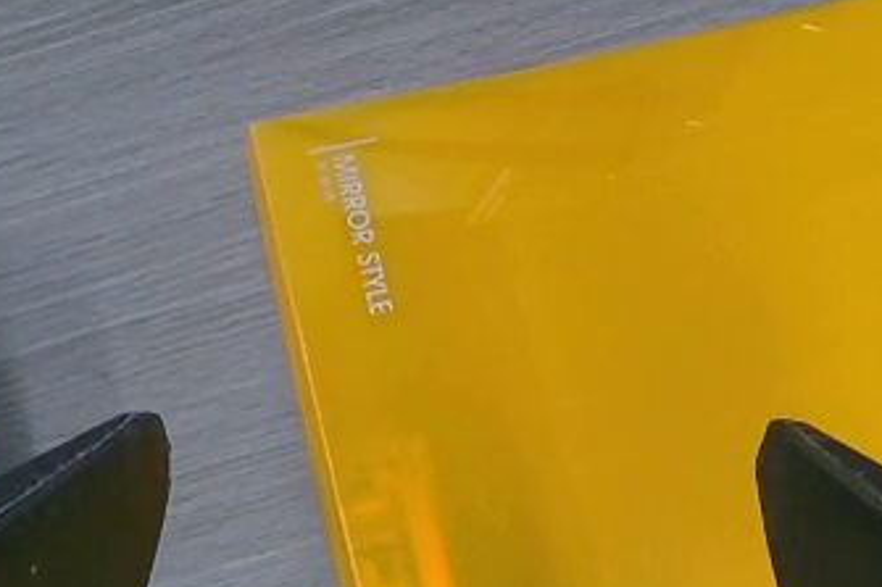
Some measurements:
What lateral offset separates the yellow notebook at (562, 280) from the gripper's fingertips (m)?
right: 0.028

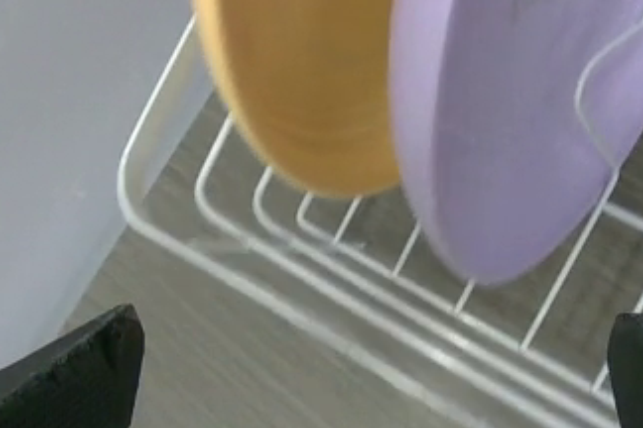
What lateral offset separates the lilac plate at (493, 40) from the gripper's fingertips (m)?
right: 0.026

